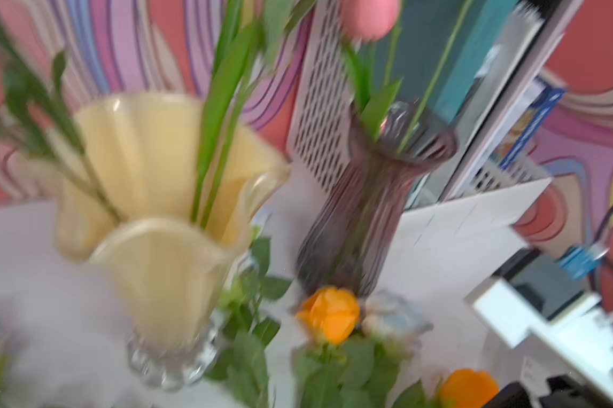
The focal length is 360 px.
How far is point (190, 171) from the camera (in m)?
0.274
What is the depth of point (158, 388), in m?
0.345
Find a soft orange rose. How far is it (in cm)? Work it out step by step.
Pixel: (330, 312)
Edges: (314, 333), (350, 292)
Span in pixels = √((350 - 314)² + (333 - 292)²) = 55 px
Actual span ≈ 5.7 cm
Depth = focal length × actual span / span in pixels = 360 × 5.7 / 55 = 37.3 cm
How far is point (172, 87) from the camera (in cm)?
48.5
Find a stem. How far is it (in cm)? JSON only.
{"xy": [423, 103], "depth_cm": 32.6}
